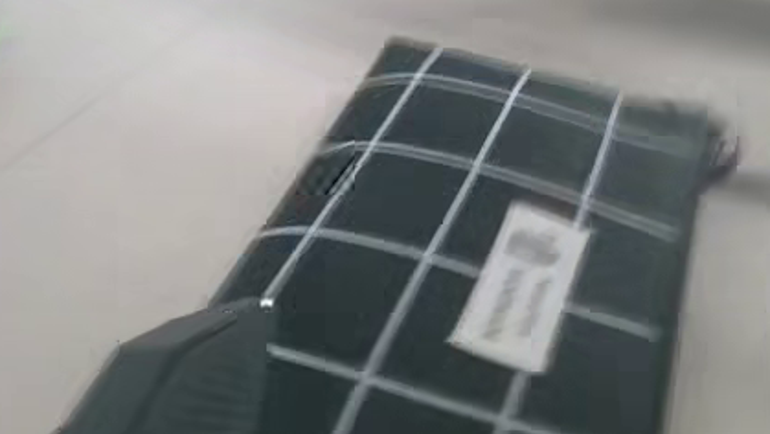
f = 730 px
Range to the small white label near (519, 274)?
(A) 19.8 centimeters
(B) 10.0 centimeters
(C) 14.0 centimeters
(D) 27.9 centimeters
(A)

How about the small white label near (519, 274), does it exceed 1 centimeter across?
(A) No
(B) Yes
(B)

